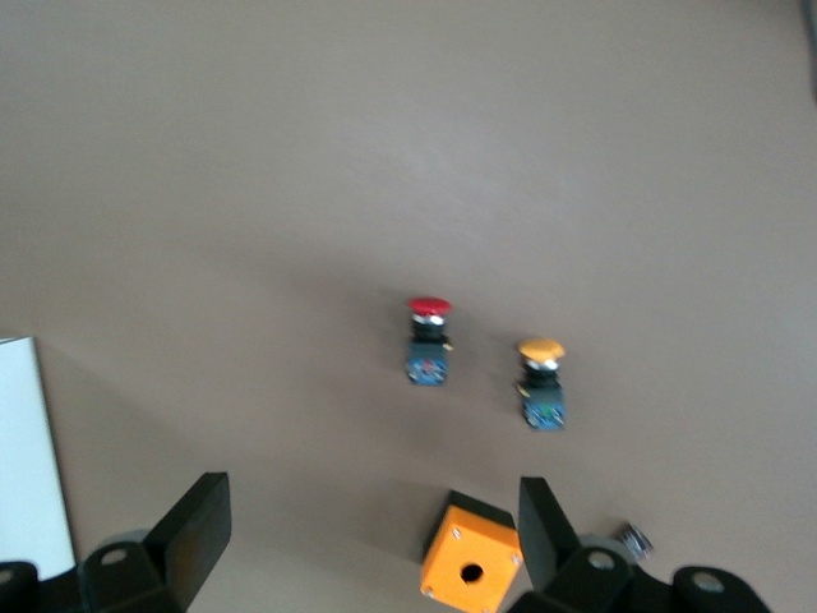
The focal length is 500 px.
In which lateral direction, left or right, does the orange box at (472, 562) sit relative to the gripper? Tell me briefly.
Right, that's it.
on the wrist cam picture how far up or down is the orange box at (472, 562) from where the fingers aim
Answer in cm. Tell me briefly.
20.5 cm down in the tool frame.
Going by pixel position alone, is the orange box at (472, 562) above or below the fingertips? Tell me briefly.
In the photo, the orange box at (472, 562) is below the fingertips.
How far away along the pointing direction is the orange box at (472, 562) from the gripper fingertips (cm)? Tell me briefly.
Estimated 26.3 cm.
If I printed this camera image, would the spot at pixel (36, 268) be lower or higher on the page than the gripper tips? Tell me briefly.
In the camera image, the spot at pixel (36, 268) appears higher than the gripper tips.
